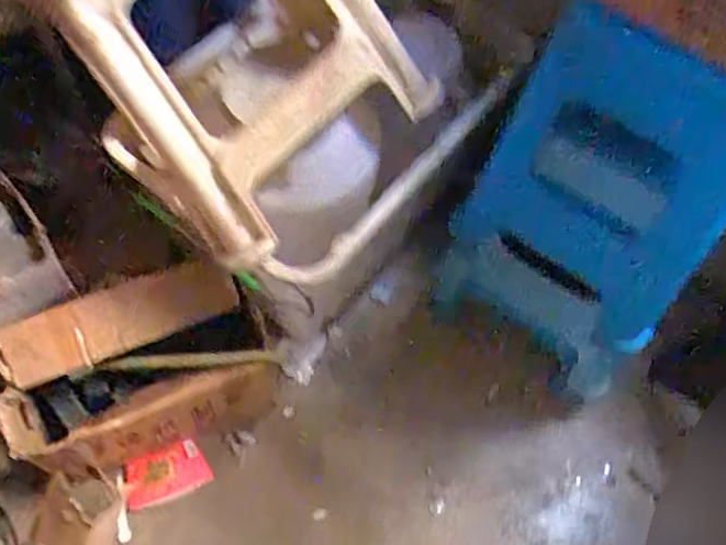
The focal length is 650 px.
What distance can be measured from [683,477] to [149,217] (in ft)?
3.35

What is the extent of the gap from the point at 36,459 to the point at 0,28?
27.44 inches

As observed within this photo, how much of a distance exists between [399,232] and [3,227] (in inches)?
27.04

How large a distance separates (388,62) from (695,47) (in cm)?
43.6

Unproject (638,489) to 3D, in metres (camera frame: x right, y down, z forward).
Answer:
(0.481, 0.380, 1.178)

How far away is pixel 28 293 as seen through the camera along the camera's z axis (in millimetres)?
1062

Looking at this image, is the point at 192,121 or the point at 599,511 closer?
the point at 192,121

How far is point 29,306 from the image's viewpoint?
1061 millimetres

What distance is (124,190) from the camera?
1097 mm

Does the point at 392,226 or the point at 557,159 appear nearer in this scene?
the point at 557,159

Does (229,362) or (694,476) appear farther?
(694,476)

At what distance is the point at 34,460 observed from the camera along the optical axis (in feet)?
3.24

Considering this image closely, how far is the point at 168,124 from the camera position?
85.7 centimetres

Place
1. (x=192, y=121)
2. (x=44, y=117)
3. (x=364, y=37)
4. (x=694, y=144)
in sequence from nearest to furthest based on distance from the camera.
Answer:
(x=694, y=144), (x=192, y=121), (x=364, y=37), (x=44, y=117)

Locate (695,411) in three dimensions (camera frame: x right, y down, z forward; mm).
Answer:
(540, 226, 1101)

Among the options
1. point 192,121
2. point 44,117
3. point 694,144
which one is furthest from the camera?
point 44,117

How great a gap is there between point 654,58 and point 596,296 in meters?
0.50

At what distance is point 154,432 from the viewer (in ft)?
3.28

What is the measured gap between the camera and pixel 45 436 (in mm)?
1053

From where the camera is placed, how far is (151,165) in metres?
1.00

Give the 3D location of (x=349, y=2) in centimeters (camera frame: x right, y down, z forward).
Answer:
(-1.9, -37.2, 90.4)

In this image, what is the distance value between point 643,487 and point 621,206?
0.55 m

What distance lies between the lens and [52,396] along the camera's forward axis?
1.07 meters
